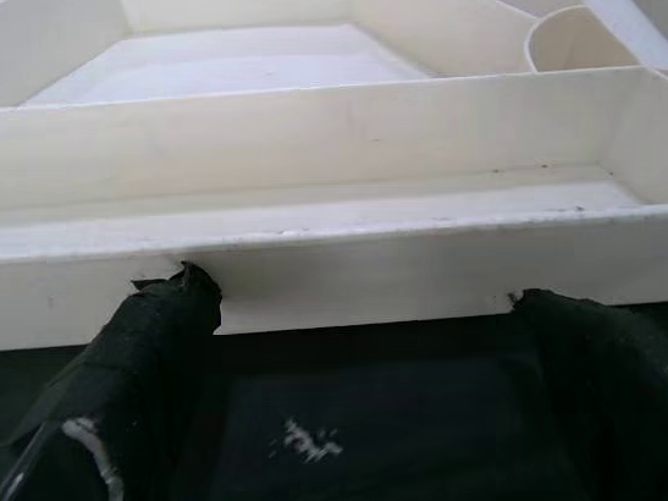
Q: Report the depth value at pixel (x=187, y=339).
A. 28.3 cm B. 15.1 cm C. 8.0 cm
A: C. 8.0 cm
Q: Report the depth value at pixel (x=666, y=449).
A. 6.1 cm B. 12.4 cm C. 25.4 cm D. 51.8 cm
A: A. 6.1 cm
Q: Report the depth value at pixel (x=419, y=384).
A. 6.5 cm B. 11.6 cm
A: B. 11.6 cm
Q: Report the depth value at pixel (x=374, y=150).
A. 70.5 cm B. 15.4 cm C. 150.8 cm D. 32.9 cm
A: B. 15.4 cm
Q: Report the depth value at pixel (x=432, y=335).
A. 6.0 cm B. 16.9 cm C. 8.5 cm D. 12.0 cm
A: D. 12.0 cm
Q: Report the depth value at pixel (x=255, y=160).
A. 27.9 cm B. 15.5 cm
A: B. 15.5 cm
